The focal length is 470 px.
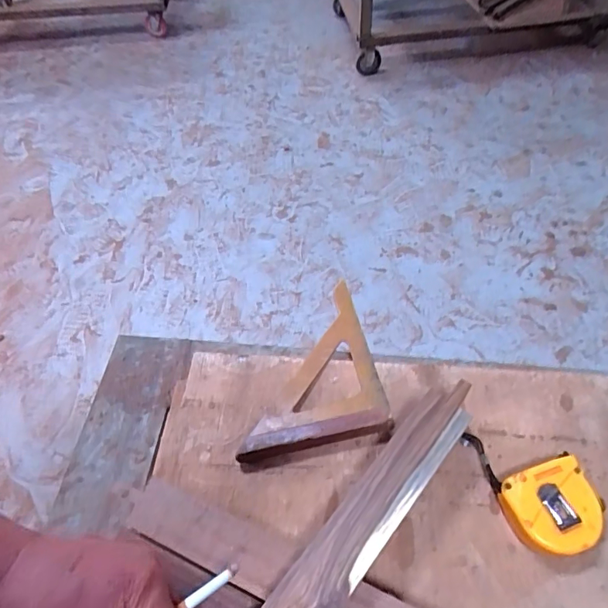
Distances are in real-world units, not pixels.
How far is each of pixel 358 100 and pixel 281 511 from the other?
1.95 meters

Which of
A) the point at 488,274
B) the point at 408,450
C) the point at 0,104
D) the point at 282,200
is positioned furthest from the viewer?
the point at 0,104

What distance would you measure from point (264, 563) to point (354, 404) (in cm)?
15.2

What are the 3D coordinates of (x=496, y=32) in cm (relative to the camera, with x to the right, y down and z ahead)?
(84.4, -119.0, 203.6)

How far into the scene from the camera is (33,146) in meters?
1.86

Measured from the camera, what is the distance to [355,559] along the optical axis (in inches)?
12.61

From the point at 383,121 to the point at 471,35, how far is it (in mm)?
614

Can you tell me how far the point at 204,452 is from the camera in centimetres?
43.1

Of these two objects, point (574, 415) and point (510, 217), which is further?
point (510, 217)

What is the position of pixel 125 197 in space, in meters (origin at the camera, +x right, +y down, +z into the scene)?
(-0.649, -0.387, 1.693)

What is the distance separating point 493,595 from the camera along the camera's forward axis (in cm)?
35.7

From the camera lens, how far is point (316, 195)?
166.9 centimetres

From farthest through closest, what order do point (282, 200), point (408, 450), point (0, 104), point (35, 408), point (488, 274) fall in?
1. point (0, 104)
2. point (282, 200)
3. point (488, 274)
4. point (35, 408)
5. point (408, 450)

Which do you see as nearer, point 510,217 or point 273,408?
point 273,408

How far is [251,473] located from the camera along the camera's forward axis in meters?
0.42

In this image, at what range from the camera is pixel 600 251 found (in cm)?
144.9

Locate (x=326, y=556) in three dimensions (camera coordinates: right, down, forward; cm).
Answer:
(1.5, 17.7, 32.6)

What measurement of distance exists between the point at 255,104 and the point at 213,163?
1.453ft

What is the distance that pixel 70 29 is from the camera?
2.31m

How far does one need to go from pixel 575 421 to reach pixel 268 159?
62.77 inches

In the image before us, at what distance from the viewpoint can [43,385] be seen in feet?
4.29

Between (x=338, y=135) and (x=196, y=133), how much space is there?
56.3 cm

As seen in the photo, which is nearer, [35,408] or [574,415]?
[574,415]
